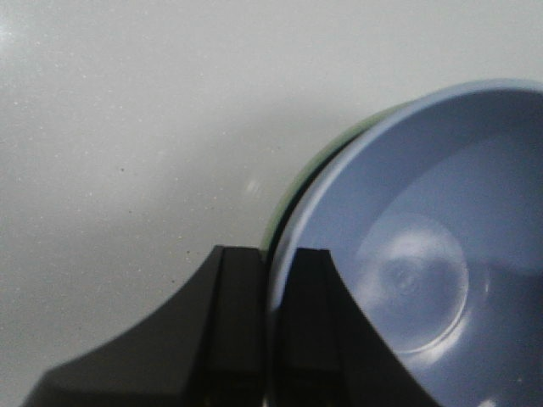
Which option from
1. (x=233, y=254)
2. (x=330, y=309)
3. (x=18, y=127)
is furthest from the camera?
(x=18, y=127)

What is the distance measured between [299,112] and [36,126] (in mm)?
109

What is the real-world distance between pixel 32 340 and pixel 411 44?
0.680 feet

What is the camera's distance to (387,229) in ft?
0.528

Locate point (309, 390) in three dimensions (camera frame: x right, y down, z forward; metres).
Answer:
(0.006, 0.035, 0.072)

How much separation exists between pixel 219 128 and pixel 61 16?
3.03 inches

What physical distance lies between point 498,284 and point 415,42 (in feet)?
0.360

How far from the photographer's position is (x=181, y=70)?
0.177 meters

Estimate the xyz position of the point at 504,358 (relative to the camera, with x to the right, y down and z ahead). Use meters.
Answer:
(0.090, 0.067, 0.162)

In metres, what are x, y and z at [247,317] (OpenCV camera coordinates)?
(-0.005, 0.027, 0.085)

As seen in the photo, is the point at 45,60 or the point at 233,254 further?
the point at 45,60

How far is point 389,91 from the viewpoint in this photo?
0.189 meters

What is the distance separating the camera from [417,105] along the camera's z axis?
0.400 ft

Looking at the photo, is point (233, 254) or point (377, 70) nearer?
point (233, 254)

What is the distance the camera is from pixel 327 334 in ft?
0.262

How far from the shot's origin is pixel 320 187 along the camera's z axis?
113 millimetres

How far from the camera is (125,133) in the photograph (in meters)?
0.175

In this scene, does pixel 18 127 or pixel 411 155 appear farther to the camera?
pixel 18 127

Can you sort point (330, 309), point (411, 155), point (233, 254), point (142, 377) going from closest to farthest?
1. point (142, 377)
2. point (330, 309)
3. point (233, 254)
4. point (411, 155)

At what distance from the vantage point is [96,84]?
0.173 m

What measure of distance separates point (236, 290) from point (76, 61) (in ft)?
0.423

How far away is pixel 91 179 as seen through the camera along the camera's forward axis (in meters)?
0.174

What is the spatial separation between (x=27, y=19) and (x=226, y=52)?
0.080m
